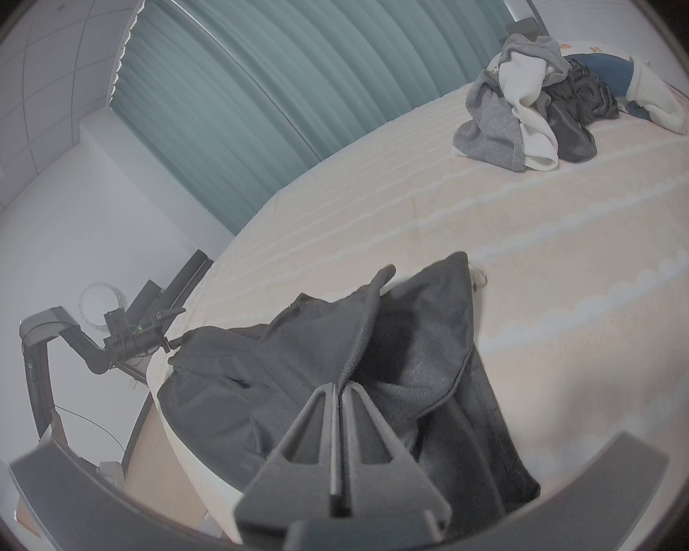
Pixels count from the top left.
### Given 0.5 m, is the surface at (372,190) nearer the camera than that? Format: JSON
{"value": true}

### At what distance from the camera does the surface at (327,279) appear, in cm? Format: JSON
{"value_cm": 26.5}

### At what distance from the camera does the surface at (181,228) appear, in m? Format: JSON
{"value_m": 1.923}

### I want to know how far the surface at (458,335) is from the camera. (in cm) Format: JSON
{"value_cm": 11.7}

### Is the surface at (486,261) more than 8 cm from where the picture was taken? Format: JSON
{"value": true}

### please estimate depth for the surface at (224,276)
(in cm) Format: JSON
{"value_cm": 65.9}

